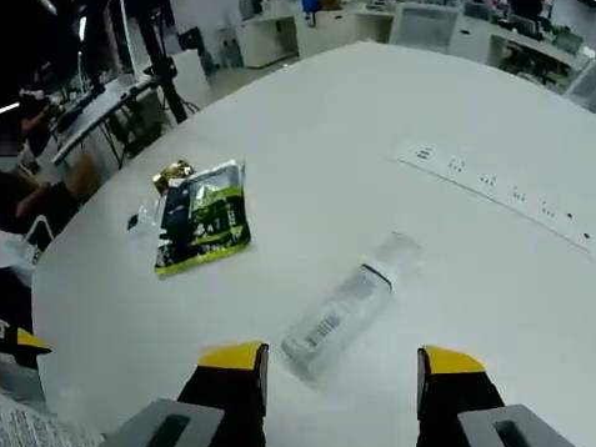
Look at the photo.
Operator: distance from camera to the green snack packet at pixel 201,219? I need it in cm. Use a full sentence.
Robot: The green snack packet at pixel 201,219 sits 28.5 centimeters from the camera.
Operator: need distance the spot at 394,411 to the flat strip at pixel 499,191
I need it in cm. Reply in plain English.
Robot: Straight-line distance, the spot at 394,411 to the flat strip at pixel 499,191: 24.9 centimeters.
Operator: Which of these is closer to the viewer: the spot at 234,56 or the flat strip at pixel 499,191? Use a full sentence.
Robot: Of the spot at 234,56 and the flat strip at pixel 499,191, the lower depth value goes to the flat strip at pixel 499,191.
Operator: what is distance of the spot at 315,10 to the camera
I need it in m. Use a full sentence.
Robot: The camera sees the spot at 315,10 at a depth of 2.019 meters.
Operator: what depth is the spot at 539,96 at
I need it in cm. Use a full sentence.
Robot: The range from the camera to the spot at 539,96 is 38.2 centimeters.
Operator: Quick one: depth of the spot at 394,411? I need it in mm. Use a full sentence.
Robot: The camera sees the spot at 394,411 at a depth of 133 millimeters.
